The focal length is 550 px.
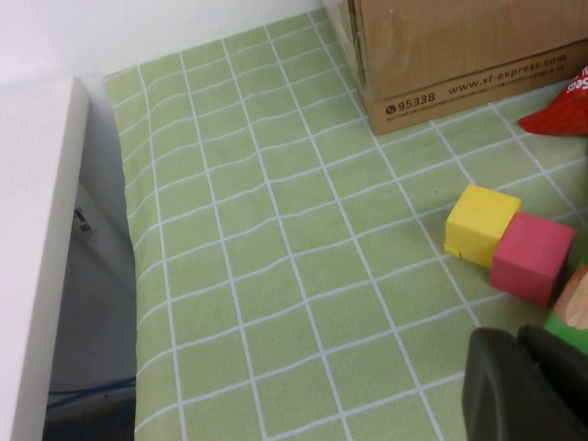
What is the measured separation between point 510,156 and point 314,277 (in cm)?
17.7

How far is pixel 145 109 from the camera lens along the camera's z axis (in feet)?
1.834

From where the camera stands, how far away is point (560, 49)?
42.9cm

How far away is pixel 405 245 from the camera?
392 mm

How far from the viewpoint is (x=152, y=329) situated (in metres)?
0.396

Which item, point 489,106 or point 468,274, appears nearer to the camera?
point 468,274

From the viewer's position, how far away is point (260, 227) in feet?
1.408

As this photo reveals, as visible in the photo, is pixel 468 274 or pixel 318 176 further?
pixel 318 176

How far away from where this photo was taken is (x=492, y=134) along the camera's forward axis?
44.0 cm

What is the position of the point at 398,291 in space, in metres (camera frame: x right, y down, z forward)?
(0.072, 0.043, 0.371)

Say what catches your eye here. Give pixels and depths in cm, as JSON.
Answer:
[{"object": "pink cube", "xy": [531, 256], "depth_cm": 32.8}, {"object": "yellow cube", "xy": [480, 223], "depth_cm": 34.9}]

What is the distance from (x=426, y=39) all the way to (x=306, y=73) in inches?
6.35

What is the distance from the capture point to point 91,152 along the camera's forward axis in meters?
0.670

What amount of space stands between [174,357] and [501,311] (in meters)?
0.215

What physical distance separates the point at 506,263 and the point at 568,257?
38 mm

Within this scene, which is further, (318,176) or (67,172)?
(67,172)

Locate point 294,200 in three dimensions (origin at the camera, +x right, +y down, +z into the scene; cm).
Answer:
(0.3, -2.1, 43.9)

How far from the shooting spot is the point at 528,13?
1.297 feet
